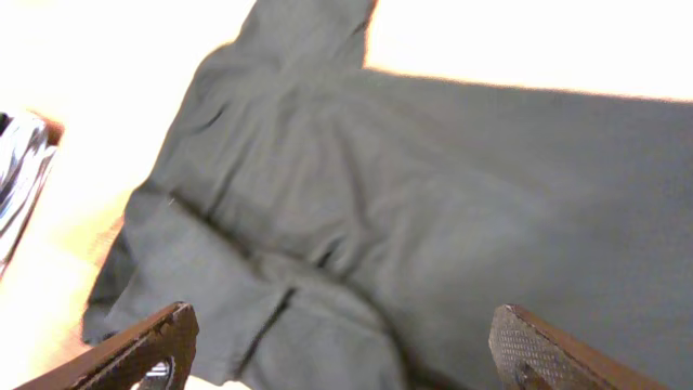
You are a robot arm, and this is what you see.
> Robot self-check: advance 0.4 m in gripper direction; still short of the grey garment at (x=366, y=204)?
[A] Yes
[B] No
[B] No
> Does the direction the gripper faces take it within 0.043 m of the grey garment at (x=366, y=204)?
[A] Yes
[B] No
[B] No
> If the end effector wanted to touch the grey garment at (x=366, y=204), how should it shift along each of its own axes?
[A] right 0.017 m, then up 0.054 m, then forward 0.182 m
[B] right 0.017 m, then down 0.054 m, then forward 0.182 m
[B] right 0.017 m, then down 0.054 m, then forward 0.182 m
